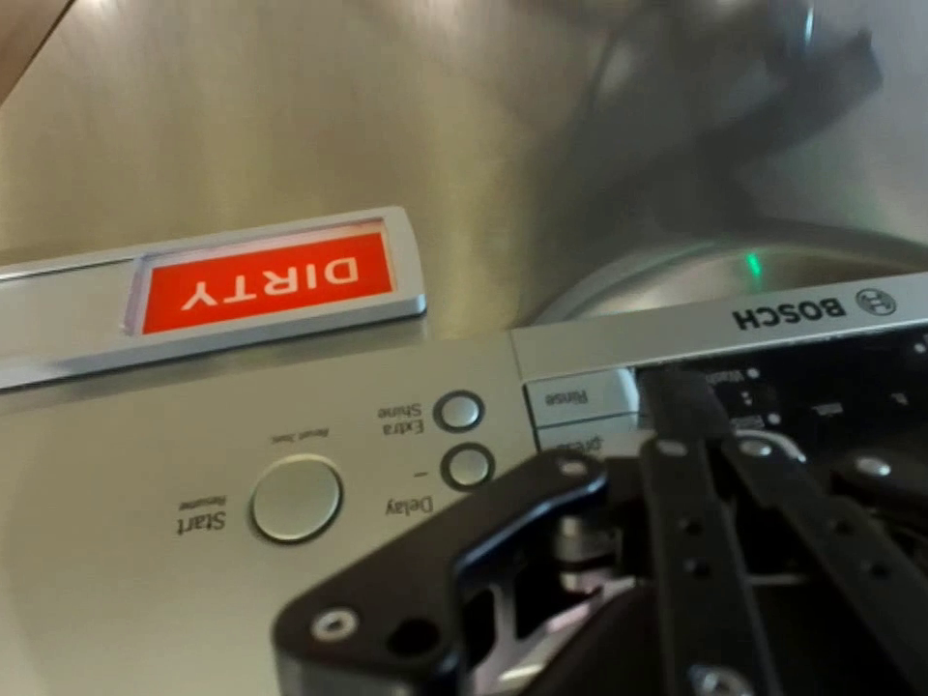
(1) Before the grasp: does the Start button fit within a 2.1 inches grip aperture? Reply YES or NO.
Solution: YES.
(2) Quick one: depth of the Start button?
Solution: Approx. 6.7 inches.
